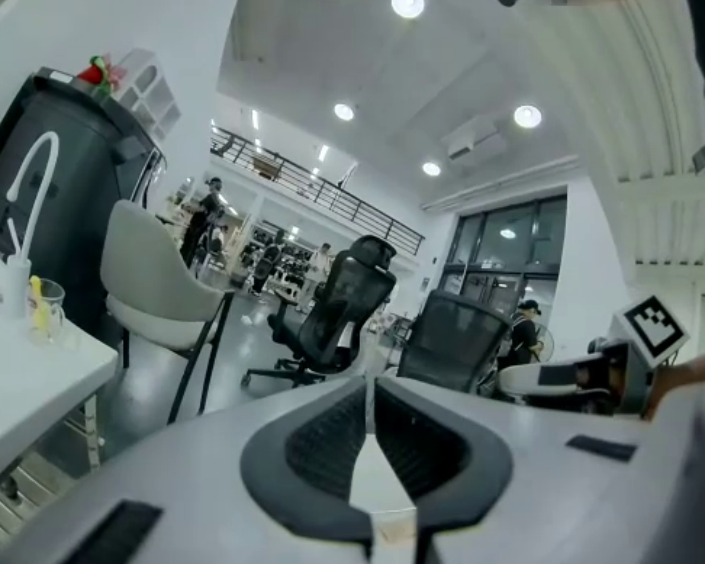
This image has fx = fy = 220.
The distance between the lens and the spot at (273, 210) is 5.9 m.
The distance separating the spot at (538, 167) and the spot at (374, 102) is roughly 4.4 m.
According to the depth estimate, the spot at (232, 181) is 5.1 m from the camera.
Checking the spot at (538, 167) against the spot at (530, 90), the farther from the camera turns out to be the spot at (538, 167).
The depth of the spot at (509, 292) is 4.2 m.
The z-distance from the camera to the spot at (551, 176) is 3.4 m.
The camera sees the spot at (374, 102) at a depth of 4.7 m.
